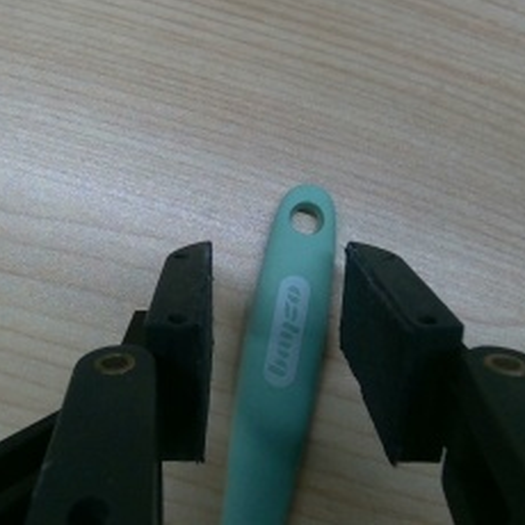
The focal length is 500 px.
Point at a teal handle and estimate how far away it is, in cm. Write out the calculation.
Location: (281, 352)
Edges: (242, 351), (321, 362)
Apparent size = sqrt((321 - 242)**2 + (362 - 351)**2) = 80 px
Actual size ~ 1.8 cm
Distance = focal length * actual size / apparent size = 500 * 1.8 / 80 = 11.2 cm
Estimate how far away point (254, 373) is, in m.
0.112
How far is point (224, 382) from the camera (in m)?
0.119
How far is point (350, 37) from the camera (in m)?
0.127
